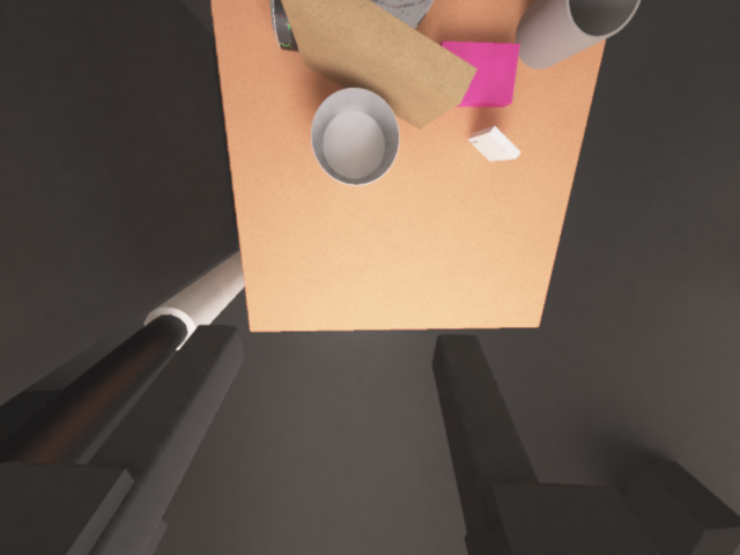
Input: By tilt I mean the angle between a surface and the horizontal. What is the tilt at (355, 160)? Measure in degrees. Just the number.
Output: 0
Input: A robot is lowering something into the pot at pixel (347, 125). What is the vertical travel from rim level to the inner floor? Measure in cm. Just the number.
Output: 9.4
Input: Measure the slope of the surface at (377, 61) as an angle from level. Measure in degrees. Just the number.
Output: 90
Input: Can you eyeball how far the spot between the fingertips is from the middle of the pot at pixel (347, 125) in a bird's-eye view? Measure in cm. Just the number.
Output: 10.6
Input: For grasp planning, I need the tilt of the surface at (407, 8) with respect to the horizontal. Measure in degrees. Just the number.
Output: 43
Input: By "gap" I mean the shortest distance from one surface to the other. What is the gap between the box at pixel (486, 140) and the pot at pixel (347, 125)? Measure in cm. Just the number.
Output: 13.3
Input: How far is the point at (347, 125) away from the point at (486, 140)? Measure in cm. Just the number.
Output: 22.1
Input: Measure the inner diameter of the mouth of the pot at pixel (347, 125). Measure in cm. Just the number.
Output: 11.9
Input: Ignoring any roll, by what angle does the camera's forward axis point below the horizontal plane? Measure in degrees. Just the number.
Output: 71
